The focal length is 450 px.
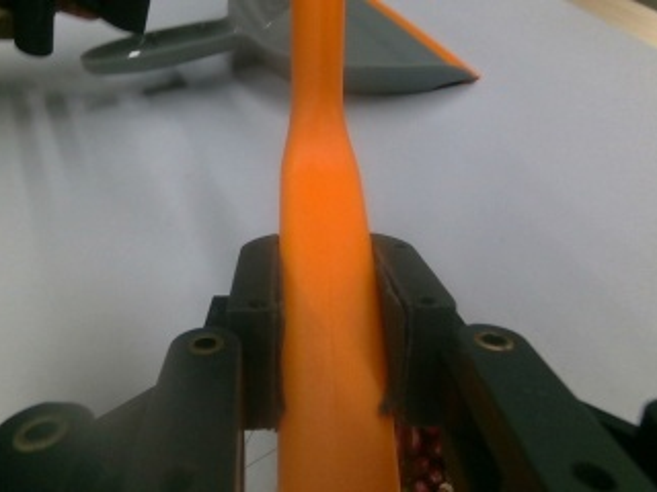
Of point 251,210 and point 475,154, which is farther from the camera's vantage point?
point 475,154

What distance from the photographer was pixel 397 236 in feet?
0.768

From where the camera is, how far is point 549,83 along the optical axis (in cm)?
32.8

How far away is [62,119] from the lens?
0.935 ft

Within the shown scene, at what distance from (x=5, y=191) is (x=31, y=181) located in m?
0.015

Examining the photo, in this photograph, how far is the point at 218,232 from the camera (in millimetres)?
230

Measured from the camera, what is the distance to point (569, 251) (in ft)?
0.765

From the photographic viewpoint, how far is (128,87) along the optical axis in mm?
310

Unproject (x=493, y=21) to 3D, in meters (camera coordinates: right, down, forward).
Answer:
(0.137, -0.188, 0.385)

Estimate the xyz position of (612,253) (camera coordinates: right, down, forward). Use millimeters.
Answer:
(139, 4, 233)

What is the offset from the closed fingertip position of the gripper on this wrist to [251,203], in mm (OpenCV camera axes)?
(-40, -30, 131)

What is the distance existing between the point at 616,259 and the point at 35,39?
0.345 meters

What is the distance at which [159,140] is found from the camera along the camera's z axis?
0.276 m

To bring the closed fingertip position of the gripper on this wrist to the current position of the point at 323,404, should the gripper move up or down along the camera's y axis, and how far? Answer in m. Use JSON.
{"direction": "down", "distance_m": 0.020}

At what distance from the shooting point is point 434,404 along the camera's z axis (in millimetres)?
78

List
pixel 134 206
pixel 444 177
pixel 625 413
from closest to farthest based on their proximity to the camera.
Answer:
pixel 625 413
pixel 134 206
pixel 444 177

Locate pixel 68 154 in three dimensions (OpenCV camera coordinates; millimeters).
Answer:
(-163, -57, 264)

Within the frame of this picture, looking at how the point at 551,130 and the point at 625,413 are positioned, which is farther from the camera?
the point at 551,130

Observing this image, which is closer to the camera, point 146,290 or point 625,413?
point 625,413

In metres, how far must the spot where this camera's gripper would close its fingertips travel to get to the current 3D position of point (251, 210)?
0.137

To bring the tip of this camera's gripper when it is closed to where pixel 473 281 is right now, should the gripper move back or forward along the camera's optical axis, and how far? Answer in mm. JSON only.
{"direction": "forward", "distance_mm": 106}

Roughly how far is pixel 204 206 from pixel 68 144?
4.33 inches

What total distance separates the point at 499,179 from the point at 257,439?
0.193 meters

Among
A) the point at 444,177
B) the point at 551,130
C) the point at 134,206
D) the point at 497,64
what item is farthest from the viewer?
the point at 497,64

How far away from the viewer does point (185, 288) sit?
0.684 feet

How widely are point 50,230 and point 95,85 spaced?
0.461 ft
